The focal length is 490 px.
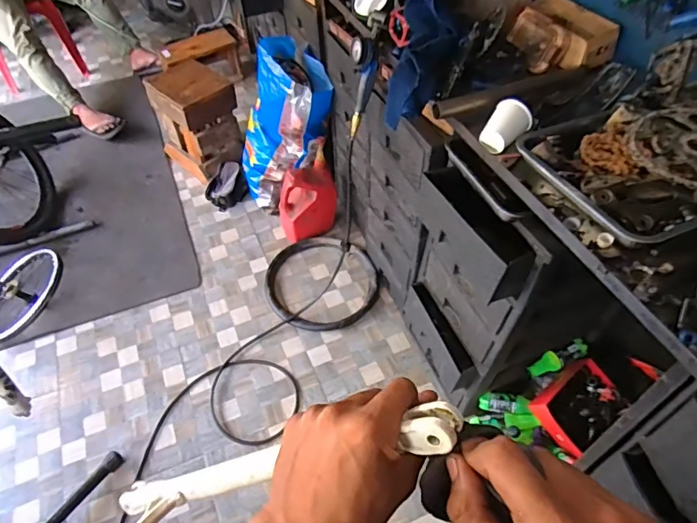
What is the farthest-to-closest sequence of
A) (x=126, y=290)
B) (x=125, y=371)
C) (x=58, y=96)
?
(x=58, y=96)
(x=126, y=290)
(x=125, y=371)

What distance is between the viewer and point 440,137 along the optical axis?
3.629 feet

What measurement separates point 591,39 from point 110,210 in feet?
5.72

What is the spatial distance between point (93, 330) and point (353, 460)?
162.6cm

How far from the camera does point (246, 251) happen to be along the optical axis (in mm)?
1870

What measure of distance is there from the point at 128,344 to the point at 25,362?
1.061ft

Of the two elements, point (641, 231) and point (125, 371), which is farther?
point (125, 371)

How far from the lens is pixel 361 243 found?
1844 mm

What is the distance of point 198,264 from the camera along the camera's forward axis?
71.89 inches

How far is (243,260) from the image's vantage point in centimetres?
184.2

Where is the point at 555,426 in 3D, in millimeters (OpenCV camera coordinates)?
(514, 409, 1234)

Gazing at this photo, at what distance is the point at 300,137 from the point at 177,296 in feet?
2.38

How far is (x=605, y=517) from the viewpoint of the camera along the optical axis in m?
0.24

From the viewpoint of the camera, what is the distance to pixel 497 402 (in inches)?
54.22

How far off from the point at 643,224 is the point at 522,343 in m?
0.55

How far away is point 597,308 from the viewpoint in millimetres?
1265

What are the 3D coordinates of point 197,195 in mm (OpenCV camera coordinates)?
(-641, -282, 2066)

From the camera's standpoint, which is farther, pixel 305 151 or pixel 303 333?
pixel 305 151

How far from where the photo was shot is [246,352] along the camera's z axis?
159.1 centimetres

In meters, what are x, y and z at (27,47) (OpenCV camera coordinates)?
(-1.437, -0.959, 2.159)

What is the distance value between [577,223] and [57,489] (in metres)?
1.46

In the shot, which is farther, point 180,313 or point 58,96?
point 58,96

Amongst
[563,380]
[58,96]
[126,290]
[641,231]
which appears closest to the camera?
[641,231]
